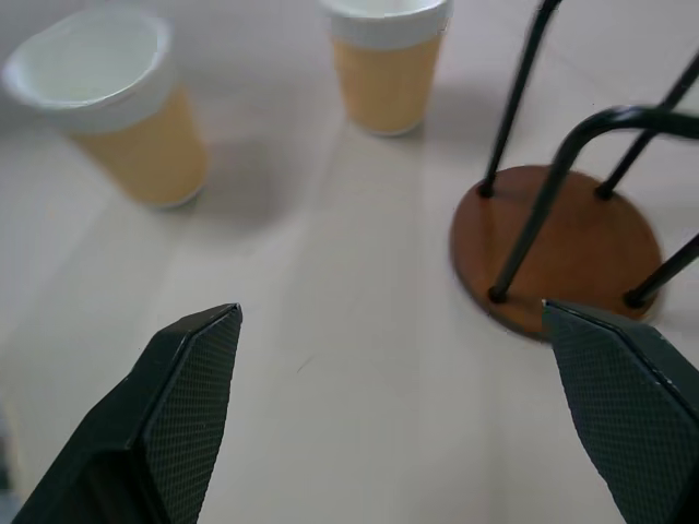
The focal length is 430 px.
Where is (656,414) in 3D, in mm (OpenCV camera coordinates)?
(48, 23, 65)

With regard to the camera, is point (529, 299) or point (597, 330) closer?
point (597, 330)

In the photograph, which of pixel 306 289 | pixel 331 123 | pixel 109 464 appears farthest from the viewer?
pixel 331 123

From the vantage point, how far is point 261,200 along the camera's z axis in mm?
262

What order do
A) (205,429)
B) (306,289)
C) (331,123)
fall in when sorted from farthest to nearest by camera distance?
(331,123) > (306,289) > (205,429)

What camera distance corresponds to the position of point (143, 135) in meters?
0.21

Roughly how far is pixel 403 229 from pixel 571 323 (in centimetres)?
16.2

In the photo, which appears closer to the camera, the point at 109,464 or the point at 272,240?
the point at 109,464

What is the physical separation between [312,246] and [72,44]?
0.16 metres

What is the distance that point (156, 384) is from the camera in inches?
2.55

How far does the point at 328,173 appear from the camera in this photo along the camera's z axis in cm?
27.1

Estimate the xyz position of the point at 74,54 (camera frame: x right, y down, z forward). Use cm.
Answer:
(-13.6, -10.6, 21.7)

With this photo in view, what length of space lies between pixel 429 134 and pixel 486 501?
8.39 inches

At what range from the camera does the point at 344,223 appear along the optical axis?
252mm

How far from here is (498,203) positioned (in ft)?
0.81

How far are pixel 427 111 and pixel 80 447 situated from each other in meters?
0.28

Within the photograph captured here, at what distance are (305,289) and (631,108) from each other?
16.3cm

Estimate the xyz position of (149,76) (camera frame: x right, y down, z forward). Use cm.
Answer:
(-8.8, -8.4, 19.3)

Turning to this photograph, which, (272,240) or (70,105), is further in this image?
(272,240)

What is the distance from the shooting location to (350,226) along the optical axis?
25.1 centimetres

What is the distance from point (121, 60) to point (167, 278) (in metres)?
0.12

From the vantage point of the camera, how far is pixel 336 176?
270mm

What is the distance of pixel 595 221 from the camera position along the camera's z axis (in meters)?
0.24
